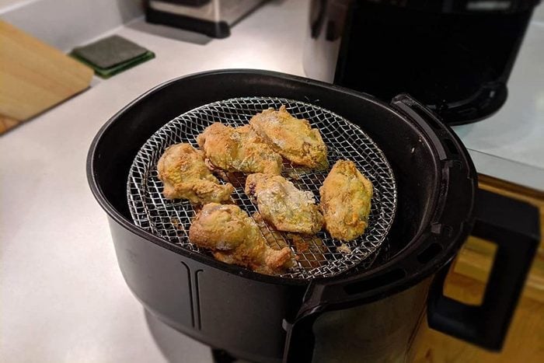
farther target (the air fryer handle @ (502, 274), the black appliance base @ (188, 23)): The black appliance base
